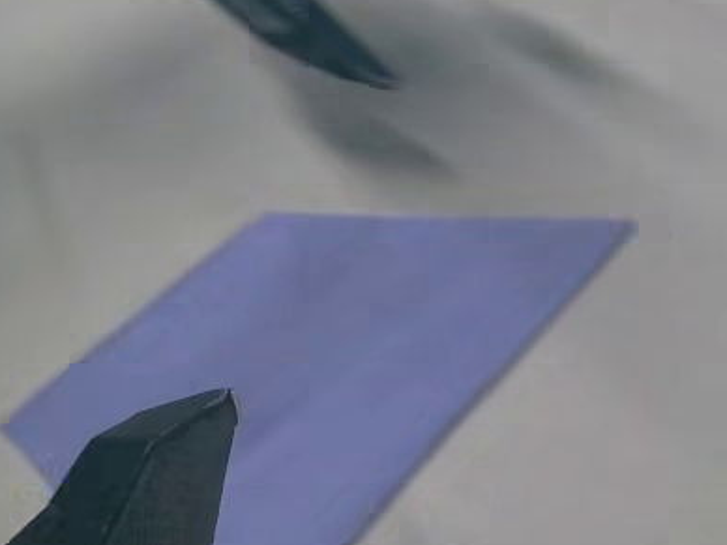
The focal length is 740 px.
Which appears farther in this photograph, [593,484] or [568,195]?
[568,195]

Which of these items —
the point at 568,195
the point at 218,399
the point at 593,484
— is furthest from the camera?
the point at 568,195

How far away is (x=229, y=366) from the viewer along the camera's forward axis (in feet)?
0.700

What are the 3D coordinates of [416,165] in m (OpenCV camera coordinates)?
(0.018, -0.035, 0.248)

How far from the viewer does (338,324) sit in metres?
0.211

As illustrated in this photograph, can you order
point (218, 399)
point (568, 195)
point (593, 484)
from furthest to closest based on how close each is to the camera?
point (568, 195)
point (593, 484)
point (218, 399)

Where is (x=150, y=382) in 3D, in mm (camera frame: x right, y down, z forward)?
(-61, 32, 216)

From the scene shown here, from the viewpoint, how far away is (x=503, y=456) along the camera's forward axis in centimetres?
16.9

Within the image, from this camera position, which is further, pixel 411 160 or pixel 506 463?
pixel 411 160

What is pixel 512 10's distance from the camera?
293 mm

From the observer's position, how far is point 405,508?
167mm

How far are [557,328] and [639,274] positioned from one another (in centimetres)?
2.8

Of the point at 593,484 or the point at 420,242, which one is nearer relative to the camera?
the point at 593,484

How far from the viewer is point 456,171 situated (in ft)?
0.793

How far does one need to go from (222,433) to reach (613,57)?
21.8 cm

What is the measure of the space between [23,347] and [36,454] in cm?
4.6

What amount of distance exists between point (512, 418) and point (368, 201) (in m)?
0.096

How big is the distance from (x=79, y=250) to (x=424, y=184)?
0.412ft

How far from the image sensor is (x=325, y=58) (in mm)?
224

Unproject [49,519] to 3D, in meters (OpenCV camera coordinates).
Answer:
(-0.028, 0.022, 0.067)

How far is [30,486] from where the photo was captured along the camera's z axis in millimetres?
208

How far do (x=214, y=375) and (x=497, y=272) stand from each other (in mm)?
86

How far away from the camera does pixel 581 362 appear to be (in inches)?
7.11
